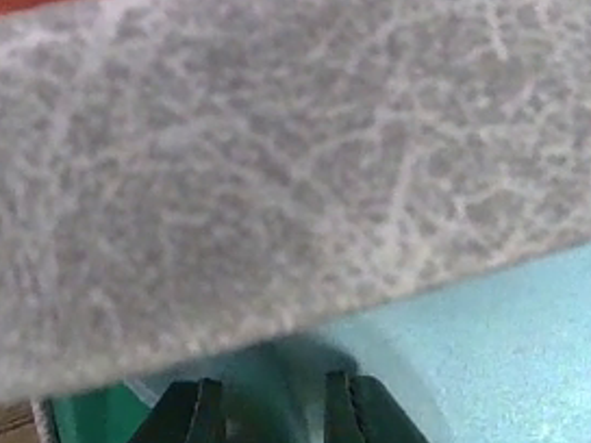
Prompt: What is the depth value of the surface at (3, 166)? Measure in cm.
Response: 3.5 centimeters

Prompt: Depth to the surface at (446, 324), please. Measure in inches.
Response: 4.7 inches

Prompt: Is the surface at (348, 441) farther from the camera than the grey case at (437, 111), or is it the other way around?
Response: The surface at (348, 441)

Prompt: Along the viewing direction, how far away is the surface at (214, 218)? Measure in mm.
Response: 37 millimeters

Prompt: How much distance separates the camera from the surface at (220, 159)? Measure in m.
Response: 0.037 meters

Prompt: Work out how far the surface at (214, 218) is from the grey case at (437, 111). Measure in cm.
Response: 1.1 centimeters

